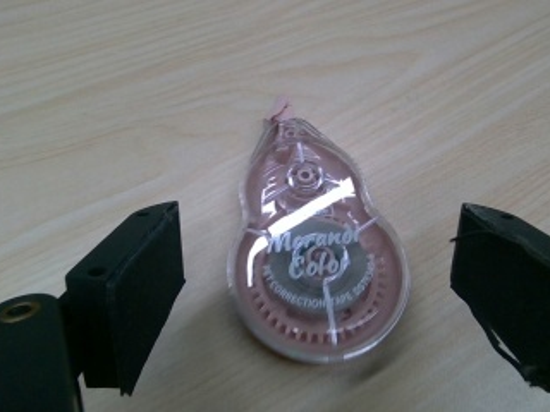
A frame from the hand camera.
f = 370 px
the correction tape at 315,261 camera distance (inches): 4
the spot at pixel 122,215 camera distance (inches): 5
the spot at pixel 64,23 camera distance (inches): 7
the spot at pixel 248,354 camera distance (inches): 4
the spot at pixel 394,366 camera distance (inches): 4
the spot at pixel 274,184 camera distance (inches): 5
